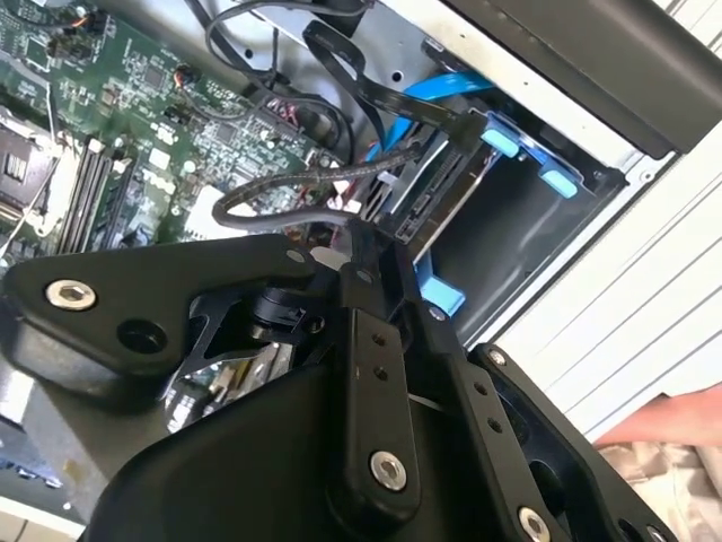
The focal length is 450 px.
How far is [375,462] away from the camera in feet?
0.215

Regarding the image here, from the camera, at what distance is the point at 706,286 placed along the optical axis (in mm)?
374

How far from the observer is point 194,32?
30.3cm

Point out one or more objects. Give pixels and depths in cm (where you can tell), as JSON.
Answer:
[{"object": "black wire", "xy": [337, 174]}, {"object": "disk", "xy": [451, 193], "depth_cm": 20.0}, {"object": "blue wire", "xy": [440, 92]}]

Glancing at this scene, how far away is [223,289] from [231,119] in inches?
10.03

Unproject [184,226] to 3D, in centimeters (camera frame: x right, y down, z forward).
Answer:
(-14.2, -3.5, 36.2)

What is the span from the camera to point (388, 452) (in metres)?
0.068

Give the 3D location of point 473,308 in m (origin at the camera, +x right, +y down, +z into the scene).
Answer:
(0.061, 0.021, 0.239)

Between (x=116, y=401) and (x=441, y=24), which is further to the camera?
(x=441, y=24)

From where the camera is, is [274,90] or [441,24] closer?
[441,24]

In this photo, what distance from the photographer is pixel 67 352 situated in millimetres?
63

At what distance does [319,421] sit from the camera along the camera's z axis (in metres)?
0.077

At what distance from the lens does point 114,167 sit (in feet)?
1.059

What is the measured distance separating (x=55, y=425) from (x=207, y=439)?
0.072 feet

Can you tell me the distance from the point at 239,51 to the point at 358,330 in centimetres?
28.3

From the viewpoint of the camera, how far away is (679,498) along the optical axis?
62.2 cm

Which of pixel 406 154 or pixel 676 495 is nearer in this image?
pixel 406 154

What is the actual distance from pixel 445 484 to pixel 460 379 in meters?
0.024
